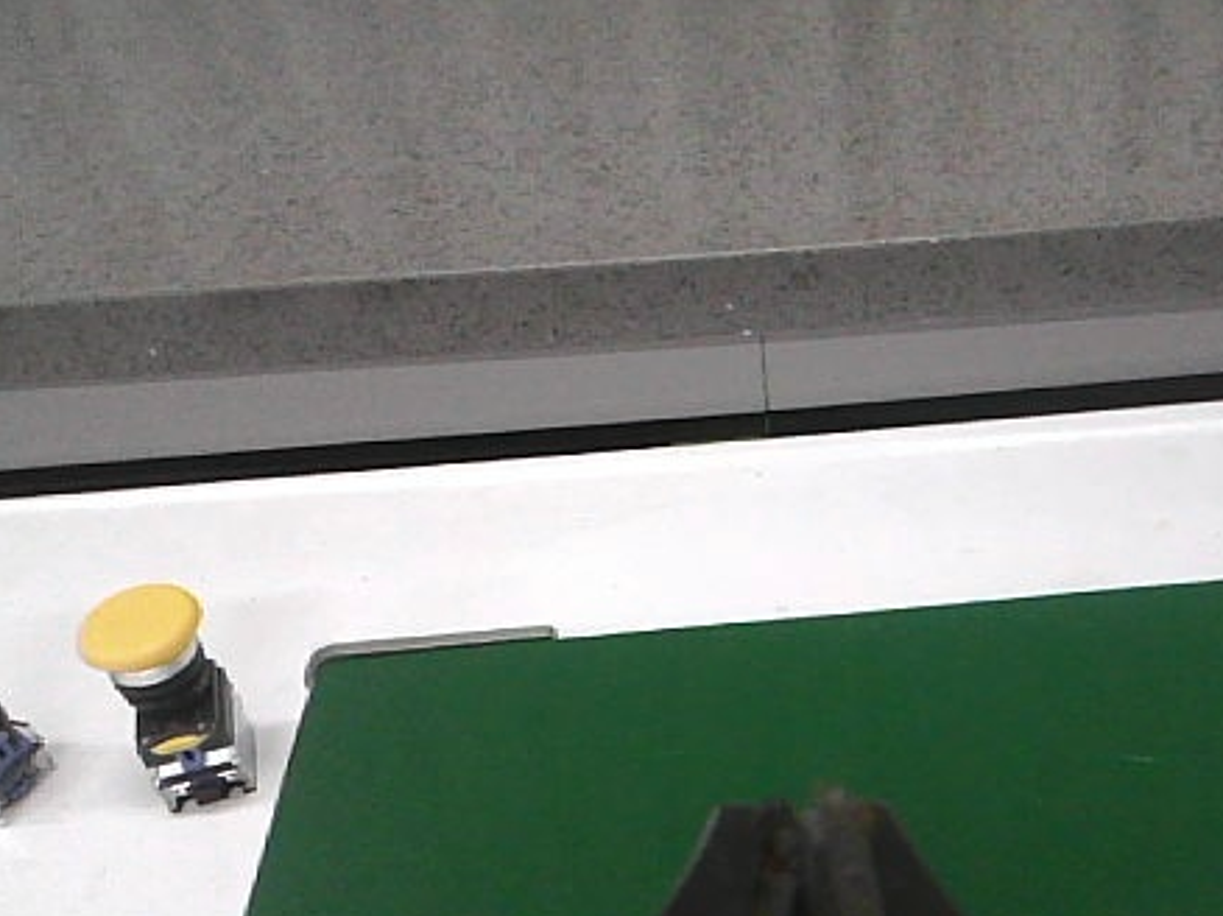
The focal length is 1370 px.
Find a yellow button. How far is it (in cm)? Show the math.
Position in the image: (141, 629)
Edges: (82, 628), (196, 628)
Apparent span = 196 − 82 = 114 px
Physical span ≈ 3.6 cm
Distance = focal length × physical span / apparent span = 1370 × 3.6 / 114 = 43.3 cm
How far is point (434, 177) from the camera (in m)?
0.630
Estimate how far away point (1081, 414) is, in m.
0.633
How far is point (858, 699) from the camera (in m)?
0.411
